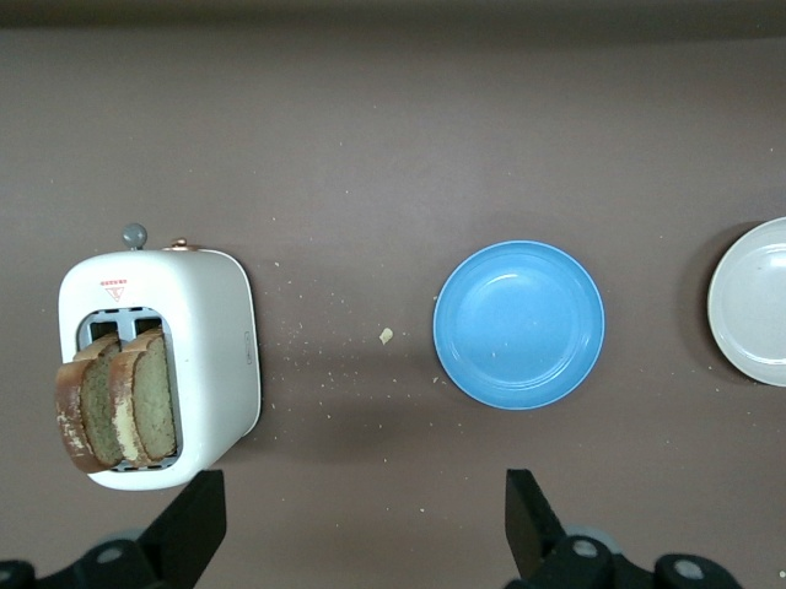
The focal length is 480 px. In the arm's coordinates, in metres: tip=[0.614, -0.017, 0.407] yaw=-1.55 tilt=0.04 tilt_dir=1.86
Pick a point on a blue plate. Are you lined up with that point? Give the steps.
Blue plate: at (518, 324)
Going straight down, the gripper lands at: (403, 316)
Error right in the picture ≈ 0.138 m
Error up in the picture ≈ -0.010 m
Picture right, in the arm's axes = (cos(yaw), sin(yaw)) = (cos(-1.55), sin(-1.55)) = (0.021, -1.000)
Picture up, in the arm's axes = (-sin(yaw), cos(yaw)) = (1.000, 0.021)
Move = error right × picture right + error up × picture up = 0.138 × (0.021, -1.000) + (-0.010) × (1.000, 0.021) = (-0.007, -0.138) m
Target = tip + move = (0.614, -0.017) + (-0.007, -0.138) = (0.607, -0.155) m
Length of the move = √((-0.007)² + (-0.138)²) = 0.138 m
Lined up (within 0.02 m)? 0.138 ≥ 0.02, so no
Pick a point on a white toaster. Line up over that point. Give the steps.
White toaster: at (215, 356)
Going straight down, the gripper lands at: (403, 316)
Error right in the picture ≈ -0.175 m
Error up in the picture ≈ -0.017 m
Picture right, in the arm's axes = (cos(yaw), sin(yaw)) = (cos(-1.55), sin(-1.55)) = (0.021, -1.000)
Picture up, in the arm's axes = (-sin(yaw), cos(yaw)) = (1.000, 0.021)
Move = error right × picture right + error up × picture up = -0.175 × (0.021, -1.000) + (-0.017) × (1.000, 0.021) = (-0.021, 0.175) m
Target = tip + move = (0.614, -0.017) + (-0.021, 0.175) = (0.593, 0.158) m
Length of the move = √((-0.021)² + 0.175²) = 0.176 m
Already lined up (within 0.02 m)? 0.176 ≥ 0.02, so no
